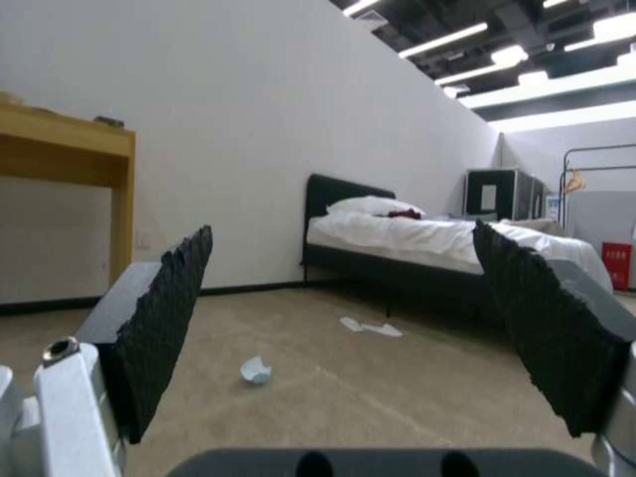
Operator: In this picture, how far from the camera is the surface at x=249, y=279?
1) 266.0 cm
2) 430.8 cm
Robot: 1
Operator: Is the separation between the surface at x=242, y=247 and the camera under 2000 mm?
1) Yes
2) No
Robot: 2
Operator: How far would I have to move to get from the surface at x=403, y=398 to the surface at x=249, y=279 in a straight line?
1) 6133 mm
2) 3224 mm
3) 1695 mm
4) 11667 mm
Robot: 3
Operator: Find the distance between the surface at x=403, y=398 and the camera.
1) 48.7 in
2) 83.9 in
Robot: 1
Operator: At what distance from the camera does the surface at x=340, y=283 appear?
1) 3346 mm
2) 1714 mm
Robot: 1
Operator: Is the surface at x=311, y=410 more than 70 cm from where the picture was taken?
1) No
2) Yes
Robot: 2
